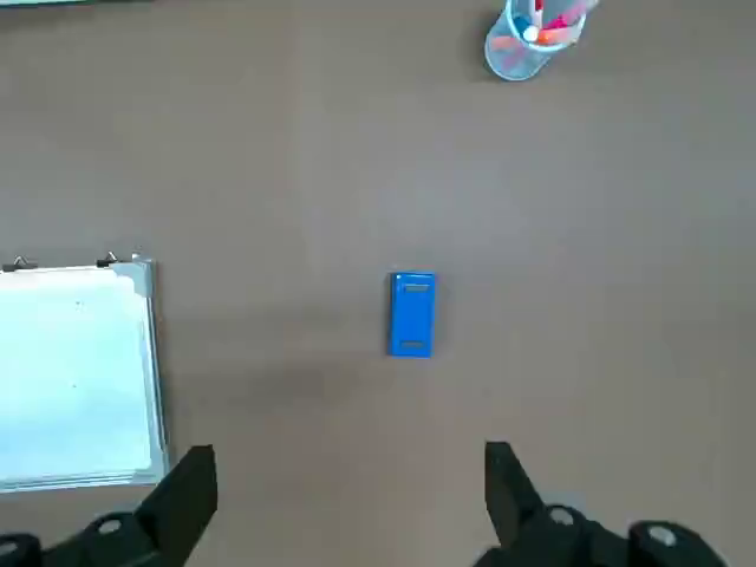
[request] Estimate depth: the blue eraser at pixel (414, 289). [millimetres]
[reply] 577 millimetres
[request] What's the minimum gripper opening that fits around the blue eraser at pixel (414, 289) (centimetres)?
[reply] 5.4 centimetres
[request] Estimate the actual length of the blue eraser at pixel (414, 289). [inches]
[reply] 4.2 inches
